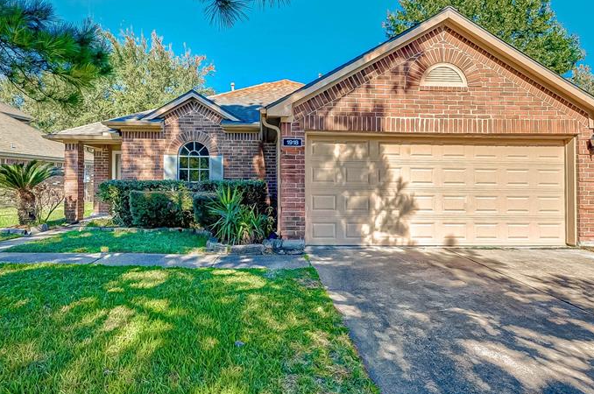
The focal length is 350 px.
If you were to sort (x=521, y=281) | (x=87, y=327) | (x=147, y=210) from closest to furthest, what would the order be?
(x=87, y=327) < (x=521, y=281) < (x=147, y=210)

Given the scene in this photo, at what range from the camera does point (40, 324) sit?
358cm

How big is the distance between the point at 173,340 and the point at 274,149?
735 centimetres

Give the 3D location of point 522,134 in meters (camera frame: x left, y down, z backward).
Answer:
(-4.76, -1.35, -7.04)

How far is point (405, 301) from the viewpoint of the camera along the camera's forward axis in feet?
14.3

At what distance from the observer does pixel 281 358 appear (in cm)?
298

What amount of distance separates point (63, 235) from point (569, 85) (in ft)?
39.2

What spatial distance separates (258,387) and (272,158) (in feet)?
26.6

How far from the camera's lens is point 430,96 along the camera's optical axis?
6973 millimetres

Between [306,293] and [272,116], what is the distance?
375 cm

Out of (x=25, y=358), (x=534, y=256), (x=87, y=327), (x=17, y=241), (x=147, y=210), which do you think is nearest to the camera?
(x=25, y=358)

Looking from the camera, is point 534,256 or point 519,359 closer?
point 519,359

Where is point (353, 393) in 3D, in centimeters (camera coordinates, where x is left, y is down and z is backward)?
(-40, 134, -257)

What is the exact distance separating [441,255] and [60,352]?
19.6 feet

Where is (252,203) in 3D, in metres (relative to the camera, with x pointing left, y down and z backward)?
(1.11, 0.11, -8.86)

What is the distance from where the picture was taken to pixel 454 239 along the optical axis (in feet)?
24.6

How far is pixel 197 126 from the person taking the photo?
10920 millimetres

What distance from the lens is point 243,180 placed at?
382 inches

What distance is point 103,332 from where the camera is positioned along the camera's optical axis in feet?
11.2

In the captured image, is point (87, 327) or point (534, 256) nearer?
point (87, 327)

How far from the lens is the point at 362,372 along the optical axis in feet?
9.26

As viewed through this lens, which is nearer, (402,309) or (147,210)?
(402,309)

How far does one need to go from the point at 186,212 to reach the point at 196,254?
9.70ft
